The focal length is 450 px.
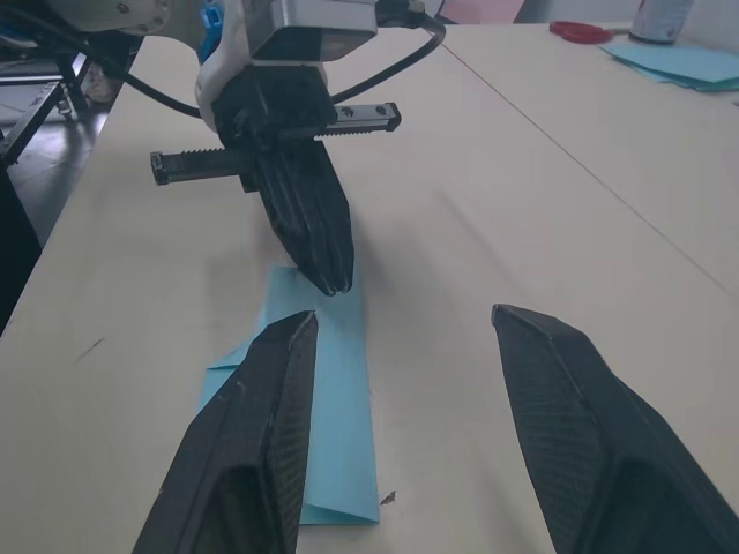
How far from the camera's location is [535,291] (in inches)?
9.36

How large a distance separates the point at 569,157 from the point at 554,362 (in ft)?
1.044

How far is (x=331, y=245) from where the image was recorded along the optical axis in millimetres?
184

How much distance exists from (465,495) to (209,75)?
7.73 inches

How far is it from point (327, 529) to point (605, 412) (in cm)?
12.2

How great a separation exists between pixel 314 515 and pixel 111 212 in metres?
0.216

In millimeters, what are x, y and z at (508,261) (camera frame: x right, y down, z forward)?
(78, -7, 254)

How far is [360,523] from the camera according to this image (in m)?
0.153

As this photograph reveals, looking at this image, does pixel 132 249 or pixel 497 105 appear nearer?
pixel 132 249

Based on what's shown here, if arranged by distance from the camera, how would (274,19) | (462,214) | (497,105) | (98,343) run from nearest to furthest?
1. (274,19)
2. (98,343)
3. (462,214)
4. (497,105)

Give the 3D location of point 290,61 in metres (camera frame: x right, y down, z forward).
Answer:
(-0.032, -0.085, 0.181)

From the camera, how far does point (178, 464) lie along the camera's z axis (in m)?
0.060

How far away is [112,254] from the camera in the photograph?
9.62 inches

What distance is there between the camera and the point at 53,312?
0.214 metres

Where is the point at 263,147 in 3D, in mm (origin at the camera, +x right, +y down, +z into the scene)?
(-44, -53, 189)

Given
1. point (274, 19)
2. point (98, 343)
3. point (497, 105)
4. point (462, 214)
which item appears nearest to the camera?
point (274, 19)

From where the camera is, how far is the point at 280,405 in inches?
2.60

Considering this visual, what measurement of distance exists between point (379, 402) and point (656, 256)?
19.1cm

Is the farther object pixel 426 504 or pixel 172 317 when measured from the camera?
pixel 172 317

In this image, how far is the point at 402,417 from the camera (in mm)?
183

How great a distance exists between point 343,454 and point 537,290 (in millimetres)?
135

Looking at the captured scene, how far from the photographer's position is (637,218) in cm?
28.9

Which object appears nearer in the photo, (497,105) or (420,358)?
(420,358)
